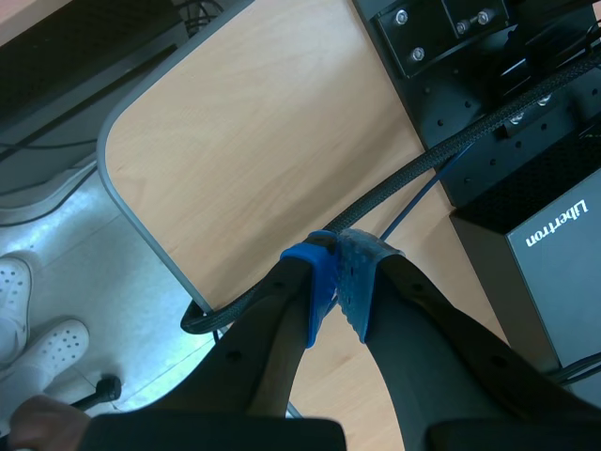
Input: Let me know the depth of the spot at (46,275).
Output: 999 mm
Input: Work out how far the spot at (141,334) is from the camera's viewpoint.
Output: 1086 mm
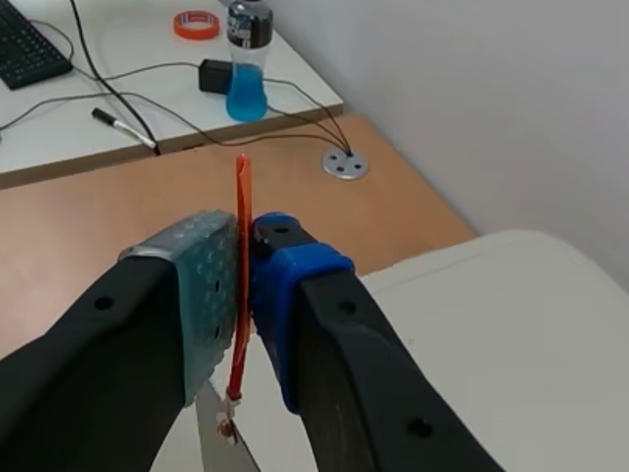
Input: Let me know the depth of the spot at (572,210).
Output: 731 mm
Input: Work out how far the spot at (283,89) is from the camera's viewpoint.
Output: 1087 mm
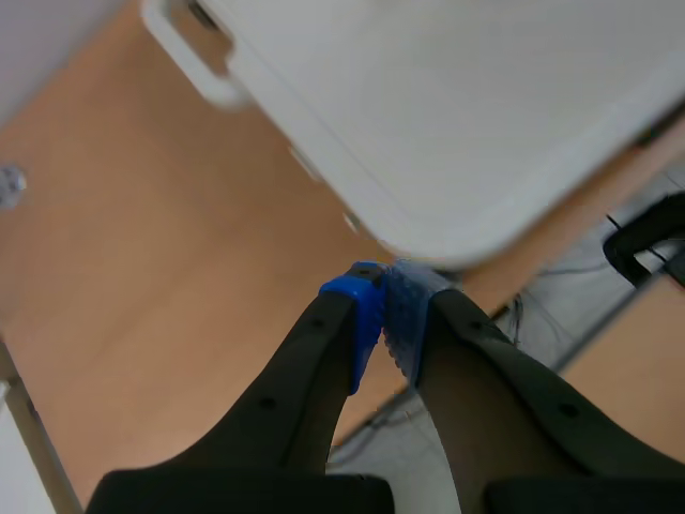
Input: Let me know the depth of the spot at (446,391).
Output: 98 mm
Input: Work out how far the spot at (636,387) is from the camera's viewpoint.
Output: 379 mm
